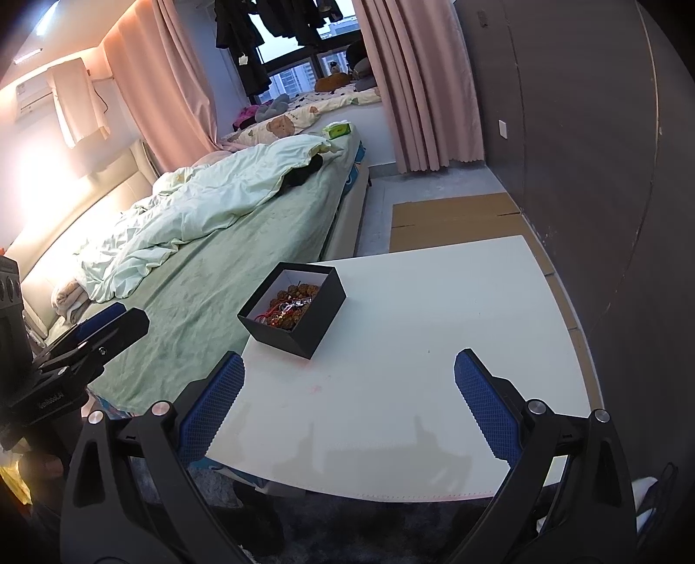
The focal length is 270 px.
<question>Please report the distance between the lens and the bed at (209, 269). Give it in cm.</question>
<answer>61.7 cm from the camera.</answer>
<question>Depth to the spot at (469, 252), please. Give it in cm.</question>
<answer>About 39.5 cm from the camera.</answer>
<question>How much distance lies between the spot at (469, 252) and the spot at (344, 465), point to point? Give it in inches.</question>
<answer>It's about 13.8 in.</answer>
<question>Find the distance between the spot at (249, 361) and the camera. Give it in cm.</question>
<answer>Its depth is about 36.2 cm.</answer>
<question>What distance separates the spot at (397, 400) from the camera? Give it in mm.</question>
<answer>265 mm, roughly.</answer>
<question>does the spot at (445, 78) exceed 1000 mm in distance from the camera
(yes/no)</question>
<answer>yes</answer>
